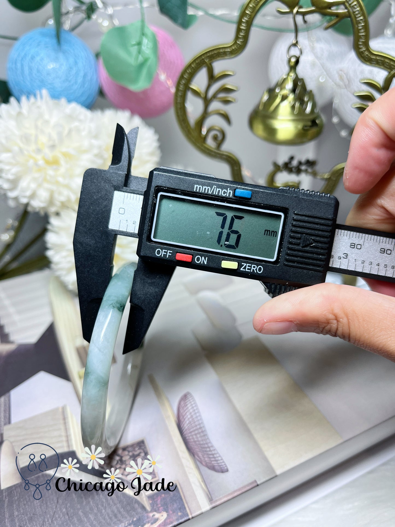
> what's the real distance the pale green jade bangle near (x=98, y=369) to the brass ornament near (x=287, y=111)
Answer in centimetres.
Straight line: 16.1 centimetres.
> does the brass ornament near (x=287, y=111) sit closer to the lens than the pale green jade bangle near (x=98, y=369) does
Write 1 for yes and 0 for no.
0
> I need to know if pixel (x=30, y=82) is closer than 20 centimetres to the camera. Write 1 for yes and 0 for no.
0
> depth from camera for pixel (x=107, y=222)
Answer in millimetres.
It's roughly 236 millimetres from the lens.
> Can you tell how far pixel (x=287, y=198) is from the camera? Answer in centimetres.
Looks like 22.9 centimetres.
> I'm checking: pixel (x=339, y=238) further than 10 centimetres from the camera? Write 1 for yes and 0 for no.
1
